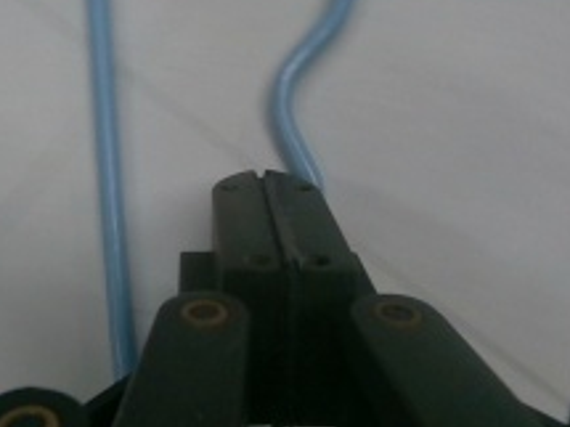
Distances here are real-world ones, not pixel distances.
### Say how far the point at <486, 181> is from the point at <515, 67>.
2.5 cm

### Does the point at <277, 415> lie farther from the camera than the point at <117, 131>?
no

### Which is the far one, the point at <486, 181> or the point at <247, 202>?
the point at <486, 181>

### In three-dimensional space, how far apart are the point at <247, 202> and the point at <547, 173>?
6.5 cm

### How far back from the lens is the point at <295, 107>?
11.8 cm

